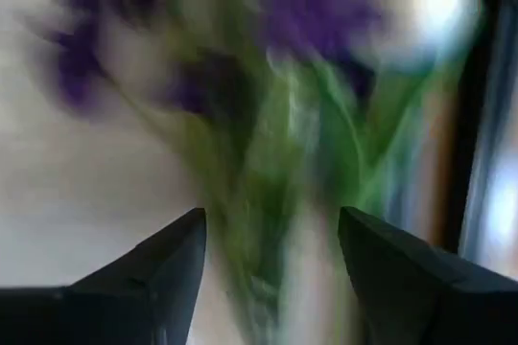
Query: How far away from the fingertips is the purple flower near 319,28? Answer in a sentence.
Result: The distance separating the purple flower near 319,28 from the fingertips is 0.076m.
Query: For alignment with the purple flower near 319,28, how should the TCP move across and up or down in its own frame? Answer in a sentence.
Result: The sideways and vertical offset from the gripper's axis to the purple flower near 319,28 is 0.020m to the right and 0.065m up.
